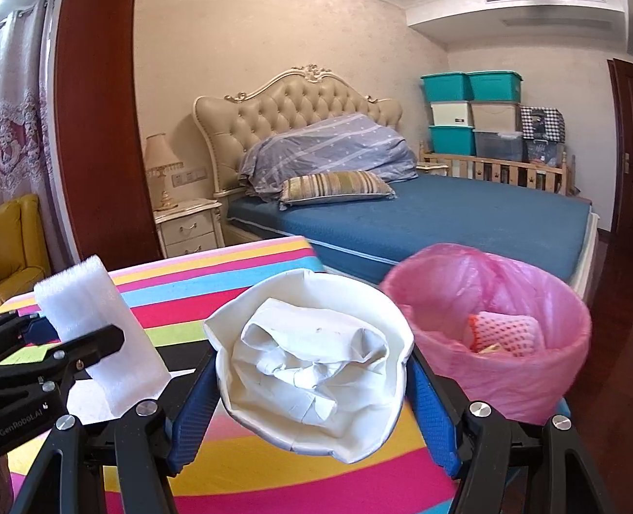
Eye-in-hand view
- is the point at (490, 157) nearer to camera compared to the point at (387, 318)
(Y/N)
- N.
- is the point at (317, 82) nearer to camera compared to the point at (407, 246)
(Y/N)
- N.
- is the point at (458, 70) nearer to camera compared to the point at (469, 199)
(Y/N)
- N.
